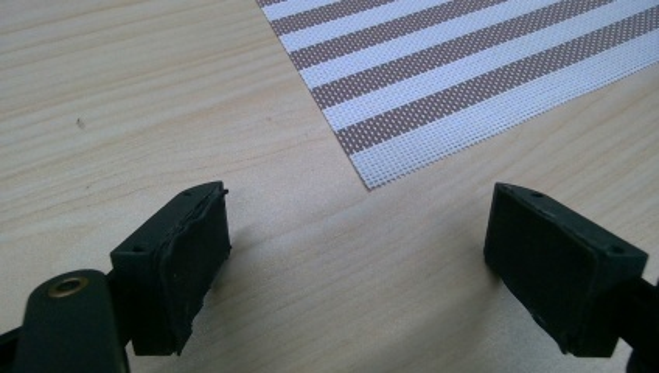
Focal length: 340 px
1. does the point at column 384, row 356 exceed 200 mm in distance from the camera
No
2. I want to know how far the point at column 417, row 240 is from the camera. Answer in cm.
Close to 10.5 cm.
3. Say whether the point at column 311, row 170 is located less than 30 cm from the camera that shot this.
Yes
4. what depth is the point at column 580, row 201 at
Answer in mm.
Maybe 112 mm.
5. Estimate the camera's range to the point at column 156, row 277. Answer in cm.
6.2 cm or so.
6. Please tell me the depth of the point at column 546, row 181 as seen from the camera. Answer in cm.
The depth is 11.5 cm.
